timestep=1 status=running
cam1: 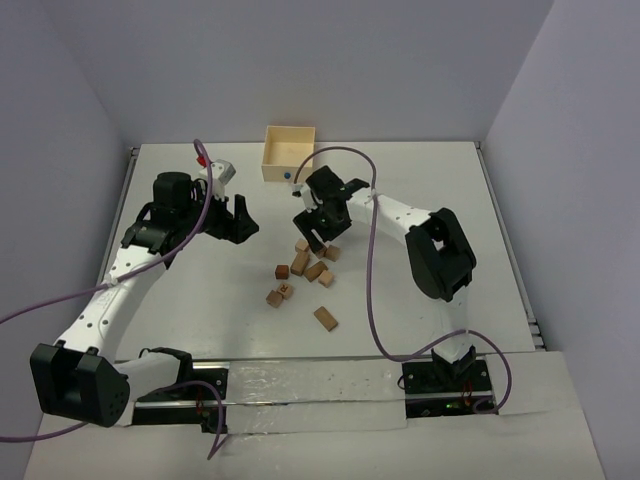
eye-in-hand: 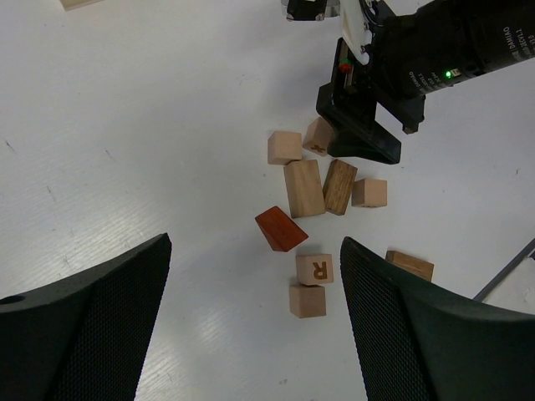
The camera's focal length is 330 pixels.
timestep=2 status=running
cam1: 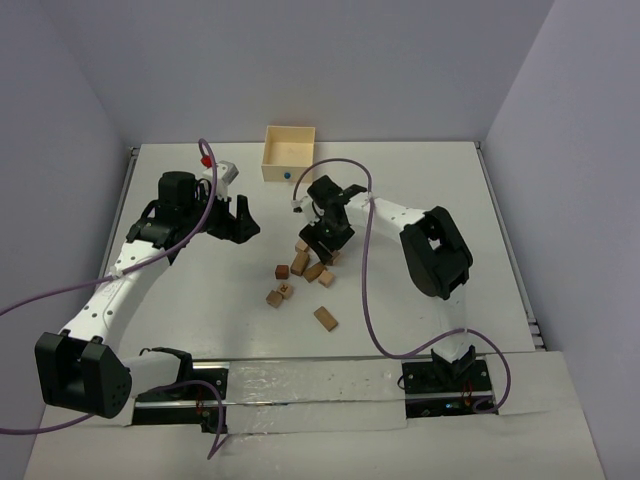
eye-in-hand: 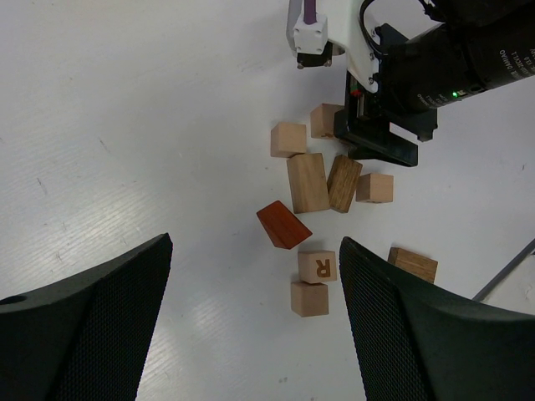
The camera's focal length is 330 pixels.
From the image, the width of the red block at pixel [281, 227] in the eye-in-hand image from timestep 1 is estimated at 1.3 in.
